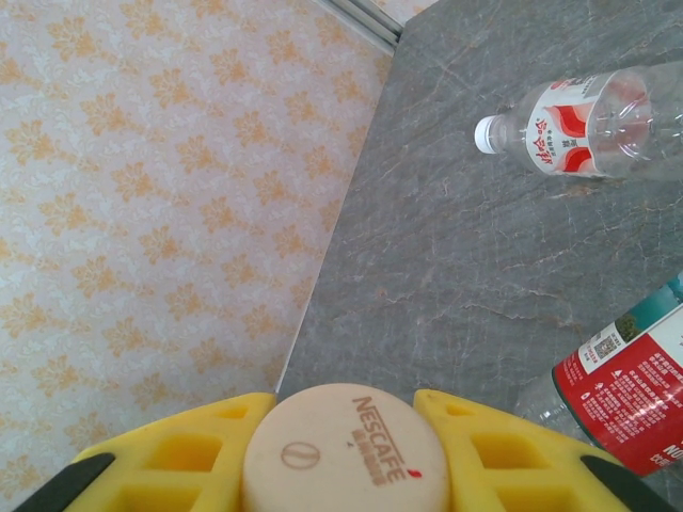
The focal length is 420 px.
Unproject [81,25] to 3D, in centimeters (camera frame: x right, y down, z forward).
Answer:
(-34.1, -29.3, 53.3)

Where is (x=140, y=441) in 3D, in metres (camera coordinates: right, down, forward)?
(-0.034, 0.031, 0.068)

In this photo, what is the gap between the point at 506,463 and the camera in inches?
2.84

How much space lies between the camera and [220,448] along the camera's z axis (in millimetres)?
68

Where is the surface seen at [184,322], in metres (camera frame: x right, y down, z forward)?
(-0.247, 0.107, 0.635)

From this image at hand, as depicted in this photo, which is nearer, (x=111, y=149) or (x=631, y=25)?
(x=631, y=25)

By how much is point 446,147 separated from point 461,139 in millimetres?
22

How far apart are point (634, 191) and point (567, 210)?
4.7cm

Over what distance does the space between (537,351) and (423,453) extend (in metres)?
0.271

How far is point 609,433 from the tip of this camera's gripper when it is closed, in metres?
0.171

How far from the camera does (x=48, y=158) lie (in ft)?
1.744

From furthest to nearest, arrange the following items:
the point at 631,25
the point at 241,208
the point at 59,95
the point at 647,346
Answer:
the point at 241,208 > the point at 59,95 > the point at 631,25 > the point at 647,346

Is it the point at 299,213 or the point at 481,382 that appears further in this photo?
the point at 299,213

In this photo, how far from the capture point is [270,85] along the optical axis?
0.657 metres

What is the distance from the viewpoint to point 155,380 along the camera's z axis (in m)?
0.625

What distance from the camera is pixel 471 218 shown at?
404 millimetres

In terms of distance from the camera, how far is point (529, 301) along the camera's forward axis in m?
0.321

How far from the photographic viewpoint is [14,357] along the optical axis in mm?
538

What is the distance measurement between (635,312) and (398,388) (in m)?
0.246

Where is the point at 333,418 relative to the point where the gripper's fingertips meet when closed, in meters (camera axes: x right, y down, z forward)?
(-0.003, -0.006, -0.021)

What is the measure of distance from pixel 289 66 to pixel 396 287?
419 mm

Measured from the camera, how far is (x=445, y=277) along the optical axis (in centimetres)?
40.6

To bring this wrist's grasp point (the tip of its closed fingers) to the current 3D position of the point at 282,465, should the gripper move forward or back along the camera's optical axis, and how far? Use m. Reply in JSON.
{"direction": "back", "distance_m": 0.030}

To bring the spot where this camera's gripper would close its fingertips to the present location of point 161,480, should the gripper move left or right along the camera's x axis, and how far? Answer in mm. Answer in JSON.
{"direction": "left", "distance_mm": 26}

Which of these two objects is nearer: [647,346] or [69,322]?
[647,346]

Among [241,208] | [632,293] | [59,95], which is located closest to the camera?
[632,293]

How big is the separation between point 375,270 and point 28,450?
0.525m
